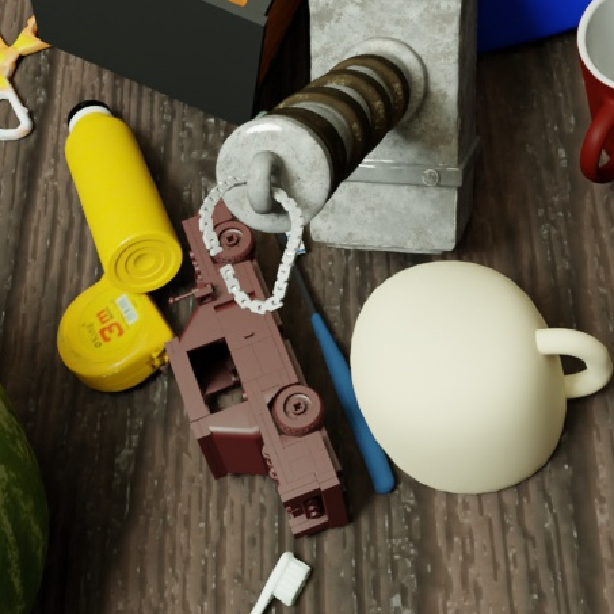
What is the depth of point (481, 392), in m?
0.534
